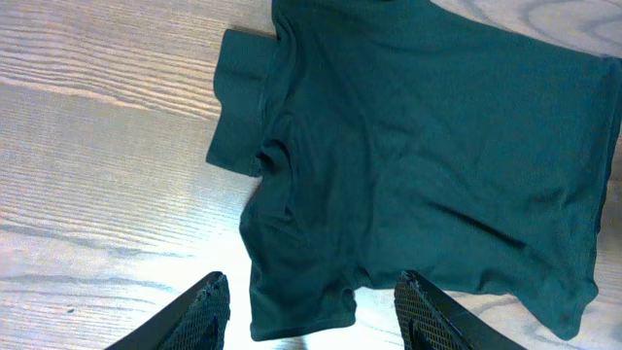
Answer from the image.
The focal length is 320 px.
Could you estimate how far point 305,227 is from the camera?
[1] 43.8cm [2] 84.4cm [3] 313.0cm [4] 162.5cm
[1]
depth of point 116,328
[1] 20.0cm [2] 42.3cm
[2]
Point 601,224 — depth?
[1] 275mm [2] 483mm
[2]
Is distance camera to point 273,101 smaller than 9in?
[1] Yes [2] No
[2]
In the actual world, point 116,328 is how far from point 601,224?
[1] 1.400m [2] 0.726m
[2]
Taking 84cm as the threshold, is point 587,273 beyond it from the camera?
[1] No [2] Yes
[1]
